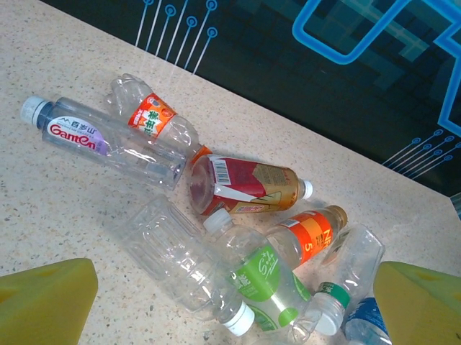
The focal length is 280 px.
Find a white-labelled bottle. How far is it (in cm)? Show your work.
Location: (77, 129)
Opposite edges: (23, 106), (181, 172)
Span in pixels = √((181 − 23)² + (172 − 106)²) = 171 px
Real span ≈ 17.9 cm
Distance = focal length × real span / span in pixels = 280 × 17.9 / 171 = 29.3 cm
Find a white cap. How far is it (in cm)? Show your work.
Location: (240, 323)
Opposite edges: (231, 332), (250, 309)
Span in pixels = √((250 − 231)² + (332 − 309)²) = 30 px
Real span ≈ 2.9 cm
Distance = focal length × real span / span in pixels = 280 × 2.9 / 30 = 27.1 cm
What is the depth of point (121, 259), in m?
0.291
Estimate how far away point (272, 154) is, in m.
0.499
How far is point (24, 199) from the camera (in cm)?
28.0
